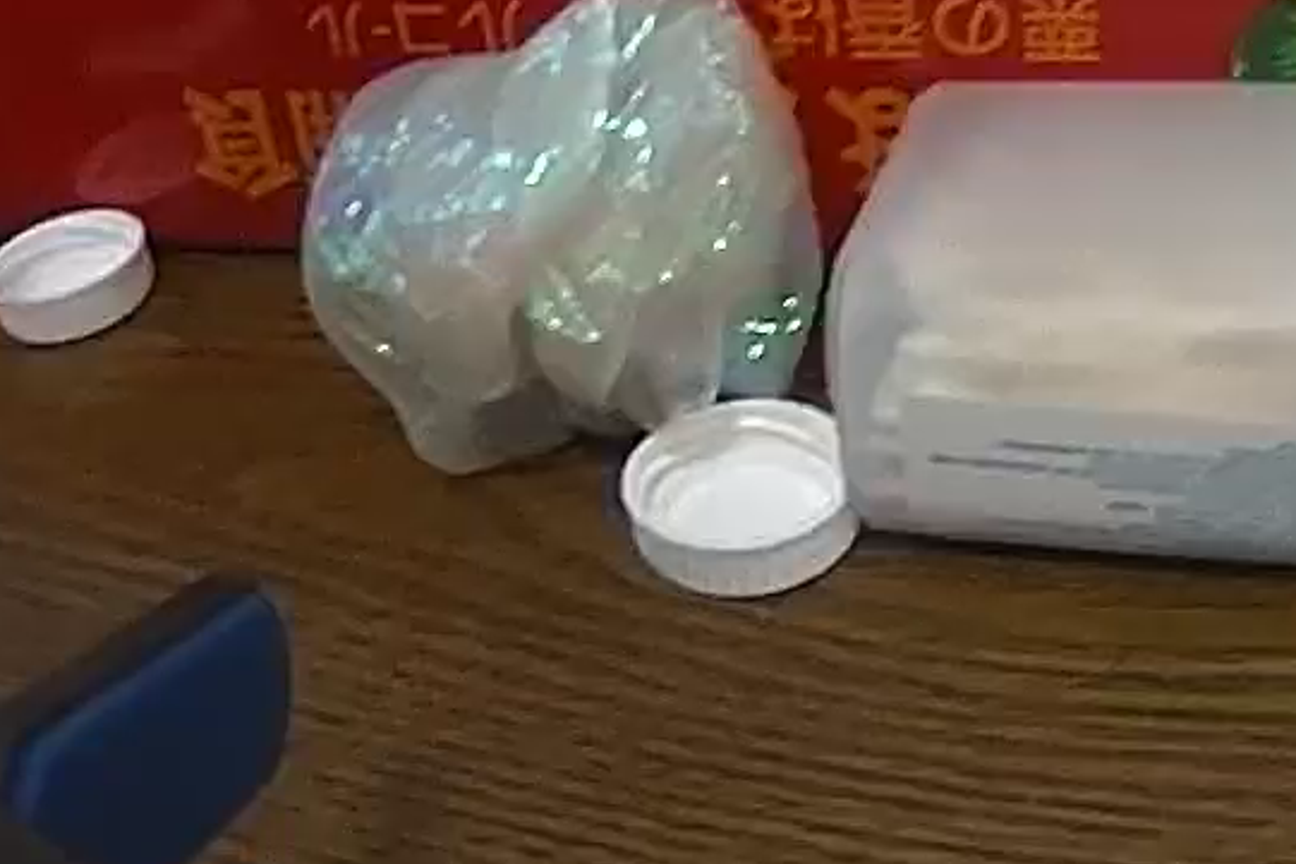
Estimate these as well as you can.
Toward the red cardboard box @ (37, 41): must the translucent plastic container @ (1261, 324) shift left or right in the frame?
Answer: left
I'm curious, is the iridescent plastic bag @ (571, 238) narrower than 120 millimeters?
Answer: yes
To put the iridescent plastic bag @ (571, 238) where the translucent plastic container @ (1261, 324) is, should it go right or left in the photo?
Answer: right
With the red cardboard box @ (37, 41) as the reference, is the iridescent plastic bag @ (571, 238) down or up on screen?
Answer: down
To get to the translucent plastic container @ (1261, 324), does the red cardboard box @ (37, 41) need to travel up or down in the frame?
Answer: down
